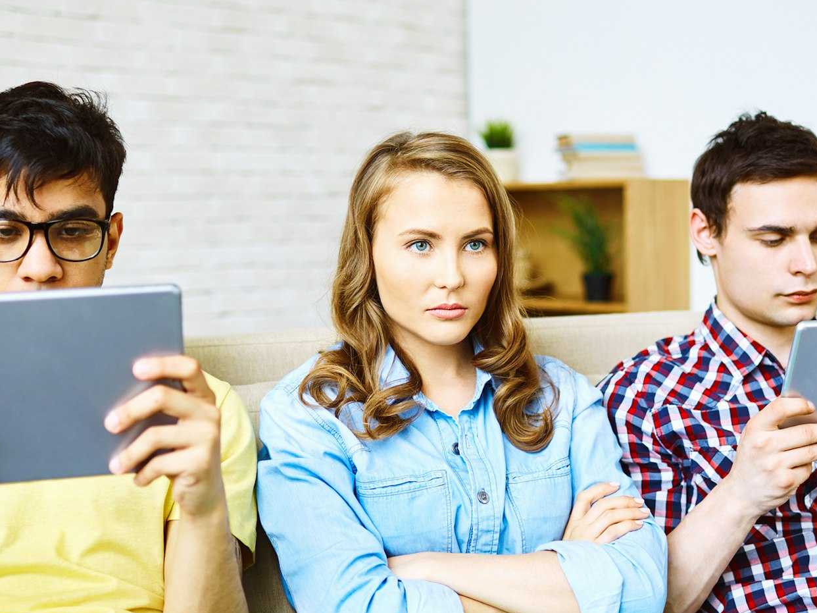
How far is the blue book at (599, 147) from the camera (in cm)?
366.8
